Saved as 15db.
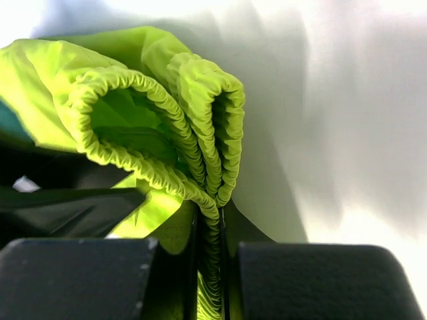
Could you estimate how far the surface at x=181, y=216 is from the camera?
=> 97 millimeters
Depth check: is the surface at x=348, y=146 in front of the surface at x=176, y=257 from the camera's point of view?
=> no
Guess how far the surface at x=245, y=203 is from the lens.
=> 178 millimeters
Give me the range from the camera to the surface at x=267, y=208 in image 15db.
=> 168 millimeters
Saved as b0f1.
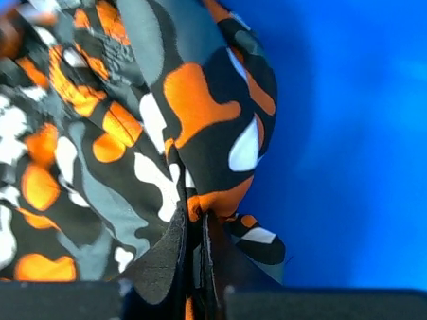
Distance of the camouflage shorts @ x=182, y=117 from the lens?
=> 133 millimeters
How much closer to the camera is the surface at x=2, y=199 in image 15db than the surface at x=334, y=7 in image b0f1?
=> 31 millimeters
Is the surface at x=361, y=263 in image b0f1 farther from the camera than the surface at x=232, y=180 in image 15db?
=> yes
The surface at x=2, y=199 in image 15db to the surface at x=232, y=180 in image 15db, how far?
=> 133 millimeters
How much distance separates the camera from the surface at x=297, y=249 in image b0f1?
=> 185 millimeters
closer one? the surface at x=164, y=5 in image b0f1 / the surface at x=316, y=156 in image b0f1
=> the surface at x=164, y=5 in image b0f1
